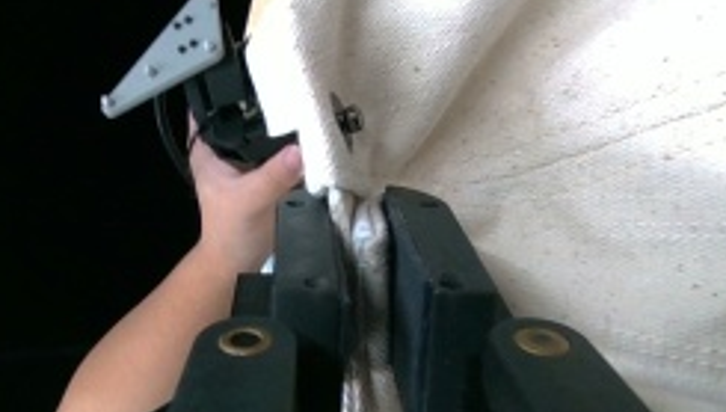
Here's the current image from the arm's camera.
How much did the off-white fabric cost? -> I can't tell the fabric's price from a photo.
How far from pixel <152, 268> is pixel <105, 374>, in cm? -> Around 105.3 cm
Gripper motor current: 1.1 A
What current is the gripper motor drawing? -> 1.1 A.
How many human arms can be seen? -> Just one.
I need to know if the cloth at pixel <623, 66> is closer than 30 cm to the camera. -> Yep
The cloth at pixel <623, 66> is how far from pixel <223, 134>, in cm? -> Around 23.8 cm
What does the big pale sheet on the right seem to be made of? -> It seems to be made of a woven fabric, like canvas or cotton.
